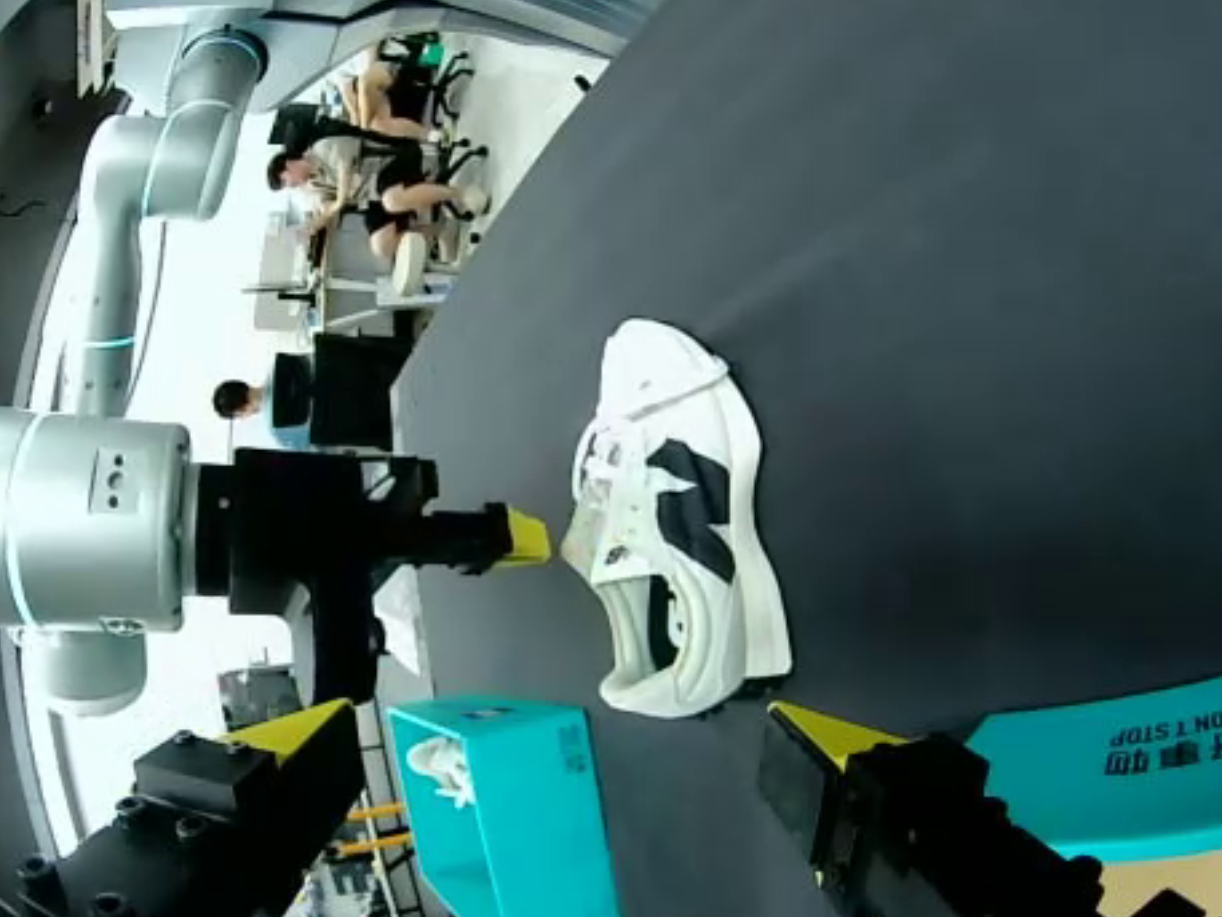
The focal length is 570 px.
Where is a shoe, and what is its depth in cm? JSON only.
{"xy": [664, 546], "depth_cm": 33.3}
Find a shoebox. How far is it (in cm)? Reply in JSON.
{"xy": [517, 859], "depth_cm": 48.8}
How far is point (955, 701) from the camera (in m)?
0.24
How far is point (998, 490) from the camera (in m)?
0.23
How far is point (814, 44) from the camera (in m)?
0.28
